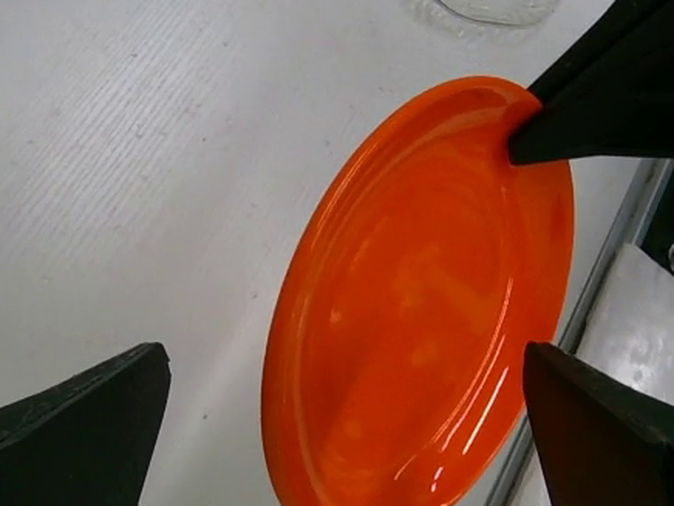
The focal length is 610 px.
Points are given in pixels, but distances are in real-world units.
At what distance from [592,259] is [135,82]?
0.368m

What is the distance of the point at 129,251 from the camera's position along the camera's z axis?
368 mm

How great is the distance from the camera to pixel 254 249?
39.4cm

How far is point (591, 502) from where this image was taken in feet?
0.330

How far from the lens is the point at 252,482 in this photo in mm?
379

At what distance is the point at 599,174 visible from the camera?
500 mm

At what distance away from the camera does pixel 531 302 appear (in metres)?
0.230

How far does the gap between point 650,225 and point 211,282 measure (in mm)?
369

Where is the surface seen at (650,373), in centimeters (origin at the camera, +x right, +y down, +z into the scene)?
(26.6, 10.2, 49.4)

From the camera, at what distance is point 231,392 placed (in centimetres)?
38.0

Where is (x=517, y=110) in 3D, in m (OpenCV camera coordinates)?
(0.056, -0.044, 0.187)

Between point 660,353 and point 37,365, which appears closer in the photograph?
point 37,365

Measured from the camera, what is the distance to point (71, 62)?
36.8 cm

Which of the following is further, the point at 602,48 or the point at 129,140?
the point at 129,140

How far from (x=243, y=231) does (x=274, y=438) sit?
10.35 inches

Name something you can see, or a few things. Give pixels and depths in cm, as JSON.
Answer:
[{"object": "orange plate", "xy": [422, 313], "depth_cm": 20.2}]

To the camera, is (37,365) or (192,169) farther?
(192,169)

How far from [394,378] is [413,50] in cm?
31.5
